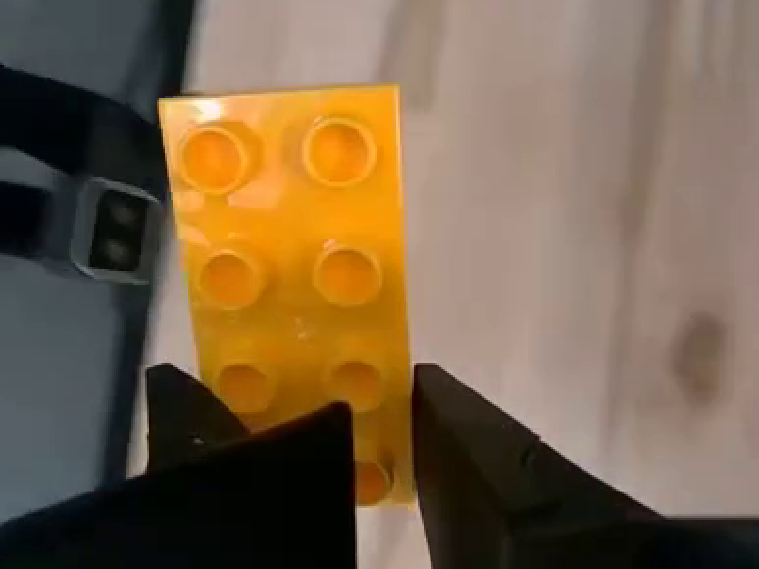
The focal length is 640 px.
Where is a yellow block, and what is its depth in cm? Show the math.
Position in the image: (281, 157)
Endpoints: (190, 305), (405, 292)
Span in pixels = √((405 - 190)² + (305 - 292)²) = 215 px
Actual span ≈ 3.2 cm
Distance = focal length · actual span / span in pixels = 640 · 3.2 / 215 = 9.5 cm
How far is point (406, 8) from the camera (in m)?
0.29
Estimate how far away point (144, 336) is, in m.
0.33
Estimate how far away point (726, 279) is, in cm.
23.5
